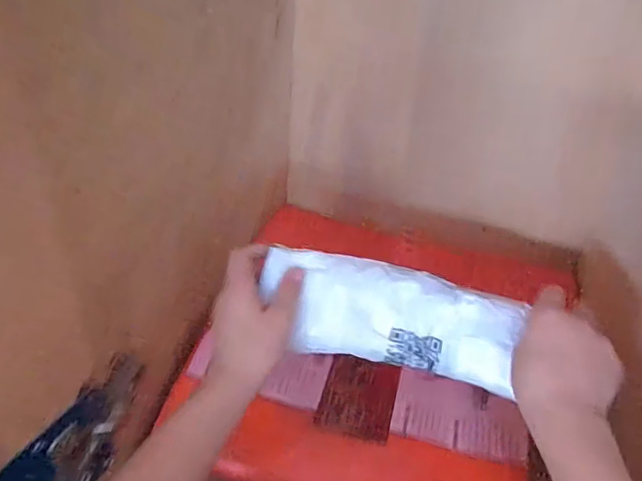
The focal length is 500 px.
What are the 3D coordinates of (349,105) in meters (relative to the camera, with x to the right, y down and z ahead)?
(0.038, -0.176, 0.654)

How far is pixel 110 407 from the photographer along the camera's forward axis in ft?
1.204

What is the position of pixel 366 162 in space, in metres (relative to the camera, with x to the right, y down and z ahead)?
(0.062, -0.105, 0.675)

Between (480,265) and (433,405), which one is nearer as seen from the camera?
(433,405)

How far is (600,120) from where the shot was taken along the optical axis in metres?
0.571

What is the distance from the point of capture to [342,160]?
67.6cm

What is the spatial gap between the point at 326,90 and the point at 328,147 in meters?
0.074

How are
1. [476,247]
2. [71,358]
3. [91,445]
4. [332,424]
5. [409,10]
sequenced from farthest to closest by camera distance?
[476,247], [409,10], [332,424], [91,445], [71,358]

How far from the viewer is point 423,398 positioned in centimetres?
45.6

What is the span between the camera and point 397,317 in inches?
15.02

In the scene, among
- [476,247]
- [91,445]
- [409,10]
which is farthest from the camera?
[476,247]

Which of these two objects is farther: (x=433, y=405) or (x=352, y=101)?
(x=352, y=101)

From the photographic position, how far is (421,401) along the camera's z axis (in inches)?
17.87

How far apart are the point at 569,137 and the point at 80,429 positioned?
582mm

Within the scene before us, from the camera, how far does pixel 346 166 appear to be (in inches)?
26.68

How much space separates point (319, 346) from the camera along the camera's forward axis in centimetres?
37.9

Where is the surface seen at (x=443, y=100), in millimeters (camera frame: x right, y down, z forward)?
(159, -182, 643)

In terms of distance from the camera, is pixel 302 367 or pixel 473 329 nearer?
pixel 473 329

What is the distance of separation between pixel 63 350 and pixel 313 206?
41.7 cm

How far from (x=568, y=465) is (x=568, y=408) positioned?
0.032 meters

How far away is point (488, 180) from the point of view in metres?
0.651

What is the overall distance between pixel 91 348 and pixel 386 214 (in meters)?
0.437

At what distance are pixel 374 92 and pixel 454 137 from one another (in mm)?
120
